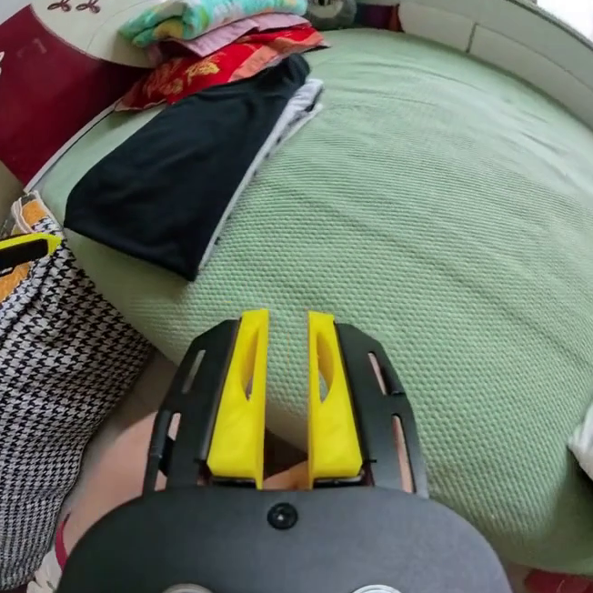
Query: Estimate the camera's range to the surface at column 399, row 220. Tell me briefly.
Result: Along the camera's viewing axis, the surface at column 399, row 220 is 34.4 centimeters out.
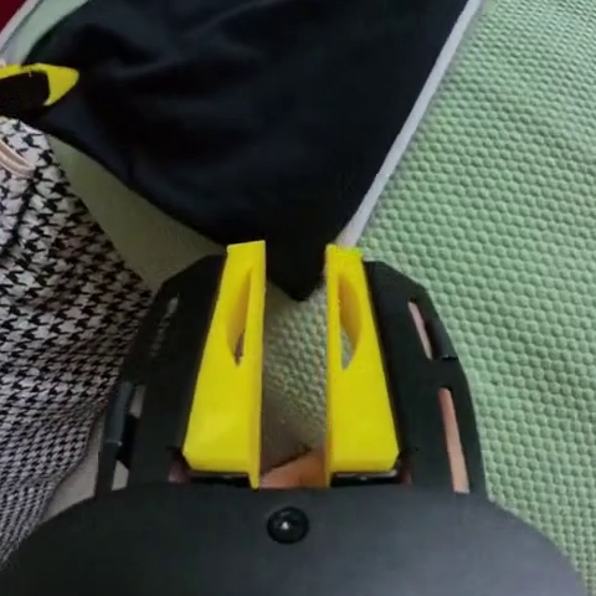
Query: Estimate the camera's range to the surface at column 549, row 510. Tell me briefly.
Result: Along the camera's viewing axis, the surface at column 549, row 510 is 18.7 centimeters out.
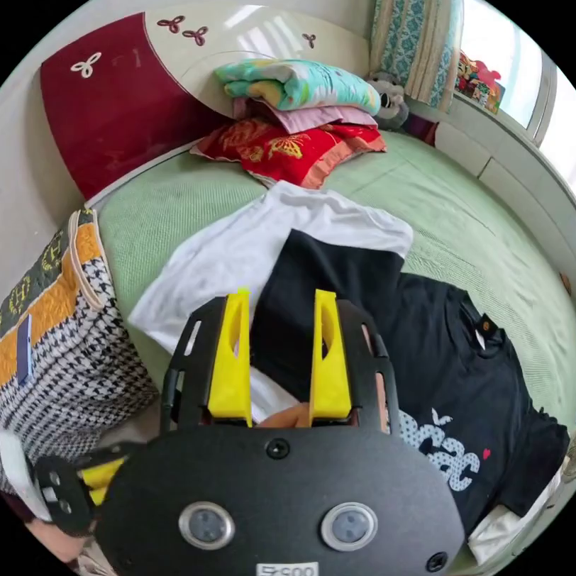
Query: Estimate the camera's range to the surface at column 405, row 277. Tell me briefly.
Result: Along the camera's viewing axis, the surface at column 405, row 277 is 38.5 centimeters out.
